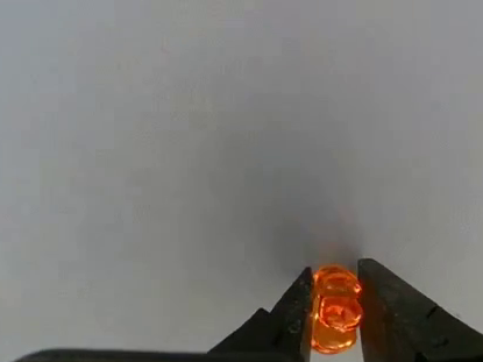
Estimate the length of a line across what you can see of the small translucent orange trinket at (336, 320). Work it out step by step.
Actual size ~ 2.4 cm
Edge pixels: (336, 264), (336, 353)
Size in the image = 353 - 264 = 89 px
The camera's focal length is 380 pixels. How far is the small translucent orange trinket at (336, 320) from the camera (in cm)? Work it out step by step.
Depth = focal length * actual size / size in the image = 380 * 2.4 / 89 = 10.2 cm
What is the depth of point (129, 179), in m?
0.102
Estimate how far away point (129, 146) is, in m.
0.100
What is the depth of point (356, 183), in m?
0.109
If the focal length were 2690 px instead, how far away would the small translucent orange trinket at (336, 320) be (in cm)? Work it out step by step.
Depth = focal length * actual size / size in the image = 2690 * 2.4 / 89 = 72.5 cm
